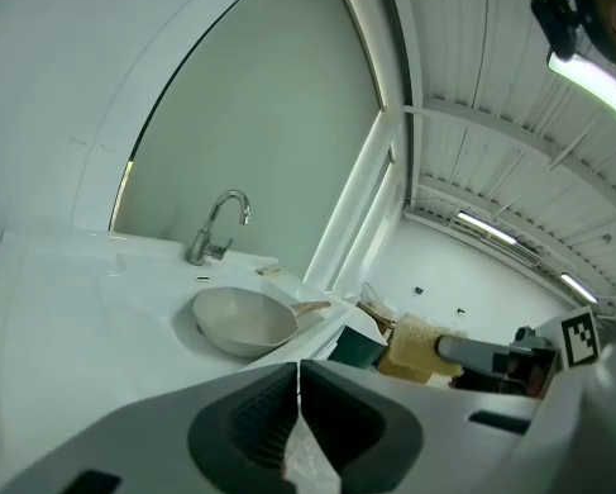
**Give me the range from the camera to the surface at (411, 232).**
It's roughly 4317mm from the lens.

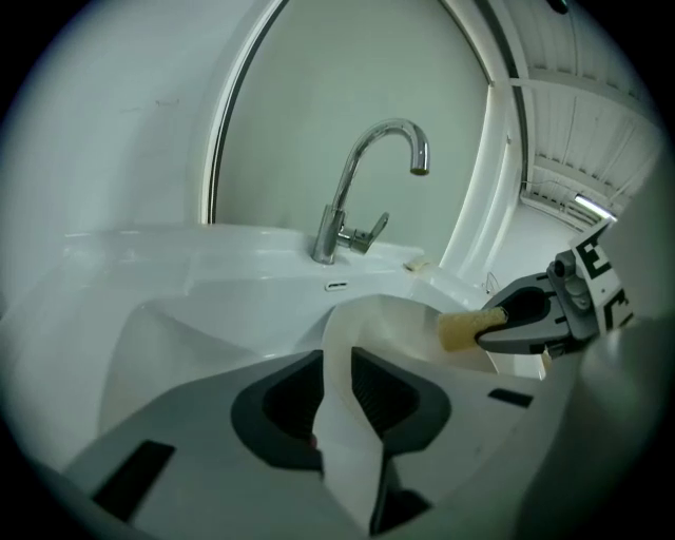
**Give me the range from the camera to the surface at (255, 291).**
It's roughly 207mm from the lens.

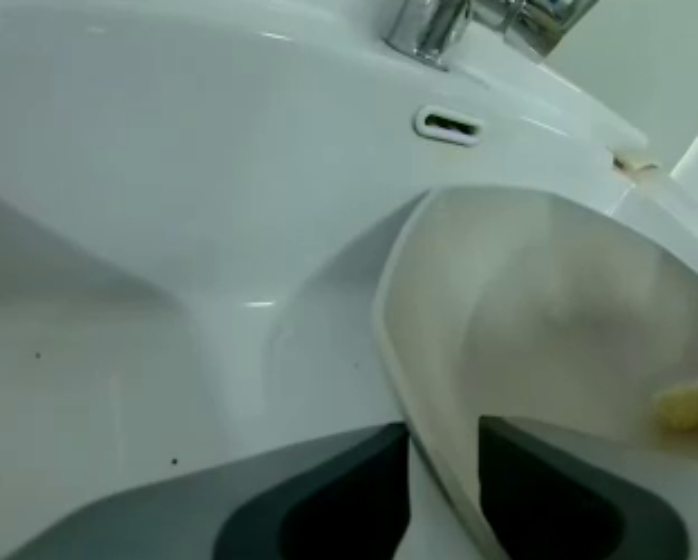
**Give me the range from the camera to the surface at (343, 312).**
It's roughly 209mm from the lens.

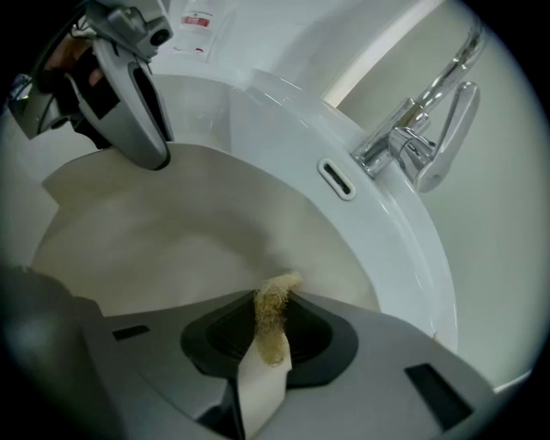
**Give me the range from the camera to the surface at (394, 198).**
It's roughly 148mm from the lens.

